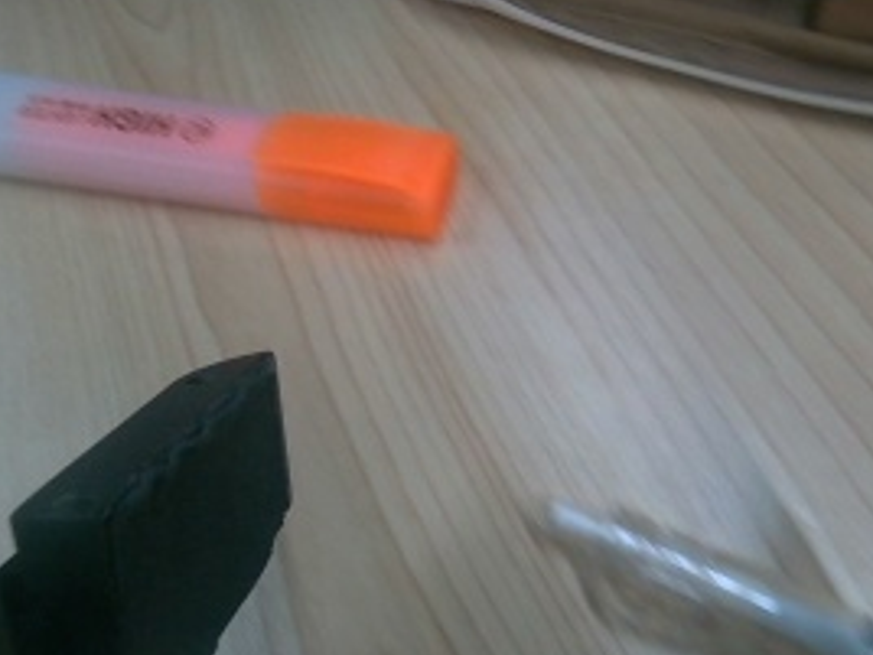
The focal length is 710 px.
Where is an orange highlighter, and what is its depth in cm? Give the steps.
Location: (193, 154)
Edges: (189, 202), (204, 106)
Apparent size = sqrt((204 - 189)^2 + (202 - 106)^2) = 97 px
Physical size: about 2.2 cm
Distance from the camera = focal length * physical size / apparent size = 710 * 2.2 / 97 = 16.1 cm
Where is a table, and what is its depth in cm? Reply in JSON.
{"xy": [529, 356], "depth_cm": 14.1}
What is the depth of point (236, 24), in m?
0.192
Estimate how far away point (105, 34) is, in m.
0.191
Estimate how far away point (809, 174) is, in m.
0.162
